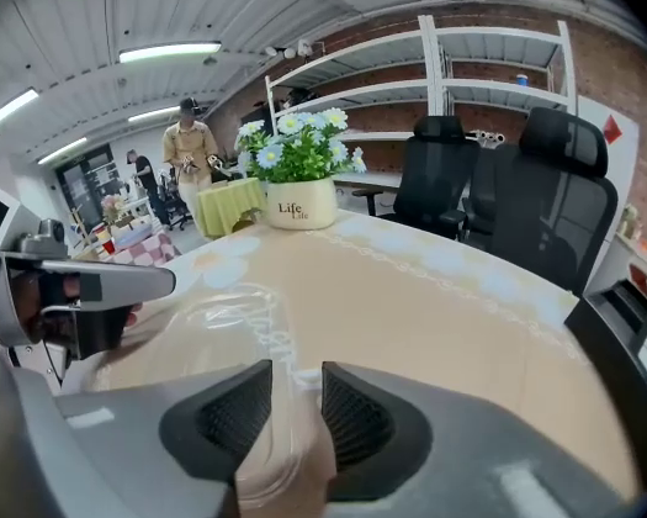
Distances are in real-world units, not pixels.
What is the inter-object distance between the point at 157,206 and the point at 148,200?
266 millimetres

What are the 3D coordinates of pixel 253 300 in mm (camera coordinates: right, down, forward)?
(-69, 41, 172)

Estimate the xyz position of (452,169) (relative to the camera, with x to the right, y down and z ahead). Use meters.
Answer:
(0.770, -0.525, 0.956)

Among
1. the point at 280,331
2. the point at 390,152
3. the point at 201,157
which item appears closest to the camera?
the point at 280,331

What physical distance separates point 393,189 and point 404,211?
0.605 meters

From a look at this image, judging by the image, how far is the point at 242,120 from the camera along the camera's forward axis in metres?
2.760

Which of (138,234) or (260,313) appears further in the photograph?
(138,234)

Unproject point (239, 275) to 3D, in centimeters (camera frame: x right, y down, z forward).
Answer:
(-9.9, 1.9, 20.5)

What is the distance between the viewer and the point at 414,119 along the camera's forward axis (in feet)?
5.443

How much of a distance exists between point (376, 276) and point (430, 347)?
8.9cm

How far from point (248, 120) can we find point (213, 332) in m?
3.761

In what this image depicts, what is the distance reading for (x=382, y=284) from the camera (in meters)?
0.186

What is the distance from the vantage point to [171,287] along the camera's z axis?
12.7 centimetres

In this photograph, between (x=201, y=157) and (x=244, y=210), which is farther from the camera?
(x=201, y=157)

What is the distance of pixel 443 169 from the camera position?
0.998 meters

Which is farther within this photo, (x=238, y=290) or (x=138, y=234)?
(x=138, y=234)

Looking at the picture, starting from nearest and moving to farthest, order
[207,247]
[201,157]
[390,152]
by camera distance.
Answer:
[207,247], [201,157], [390,152]

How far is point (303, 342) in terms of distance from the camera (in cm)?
13.3

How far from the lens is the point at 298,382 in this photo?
0.106 metres

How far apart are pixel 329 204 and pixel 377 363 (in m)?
0.238

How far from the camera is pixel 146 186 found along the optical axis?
2223mm

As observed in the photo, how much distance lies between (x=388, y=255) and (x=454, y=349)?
0.131m

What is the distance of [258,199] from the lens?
1528mm
